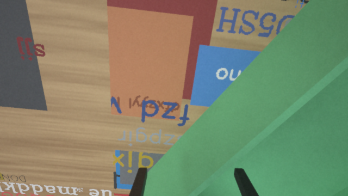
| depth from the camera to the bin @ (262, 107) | 4 inches. |
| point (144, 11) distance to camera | 5 inches. |
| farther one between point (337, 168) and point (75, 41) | Point (337, 168). |
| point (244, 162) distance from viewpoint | 8 inches. |
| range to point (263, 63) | 5 inches. |
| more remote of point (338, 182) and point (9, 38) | Point (338, 182). |
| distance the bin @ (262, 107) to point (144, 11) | 4 inches. |
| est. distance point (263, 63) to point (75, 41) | 6 inches. |
